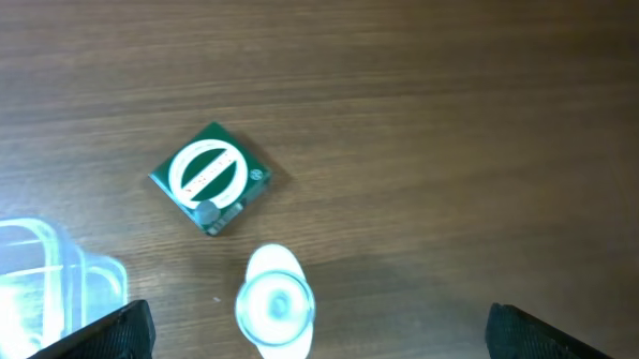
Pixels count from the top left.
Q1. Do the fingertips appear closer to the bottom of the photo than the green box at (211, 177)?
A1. Yes.

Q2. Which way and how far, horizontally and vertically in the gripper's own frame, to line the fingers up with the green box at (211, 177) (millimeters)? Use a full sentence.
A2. To line the gripper up with the green box at (211, 177) in its own frame, it should move 88 millimeters to the left and 26 millimeters down.

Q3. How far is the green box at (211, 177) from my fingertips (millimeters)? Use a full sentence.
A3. From the fingertips, the distance to the green box at (211, 177) comes to 190 millimeters.

